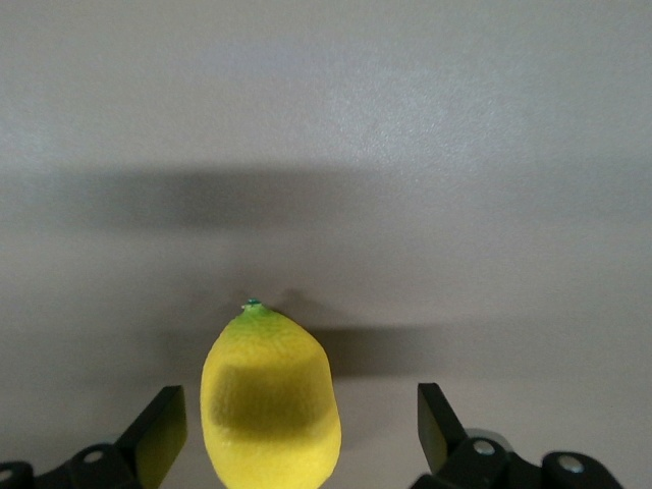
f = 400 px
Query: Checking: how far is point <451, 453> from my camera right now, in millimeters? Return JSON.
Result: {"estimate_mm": 104}
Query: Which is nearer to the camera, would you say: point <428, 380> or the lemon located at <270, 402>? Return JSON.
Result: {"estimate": "lemon located at <270, 402>"}
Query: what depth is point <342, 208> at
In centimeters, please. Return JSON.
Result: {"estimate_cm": 19.1}
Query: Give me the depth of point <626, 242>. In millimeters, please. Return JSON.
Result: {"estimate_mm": 195}
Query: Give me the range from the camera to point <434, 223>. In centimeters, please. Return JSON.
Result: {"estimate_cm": 19.3}
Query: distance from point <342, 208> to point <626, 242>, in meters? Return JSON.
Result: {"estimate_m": 0.143}
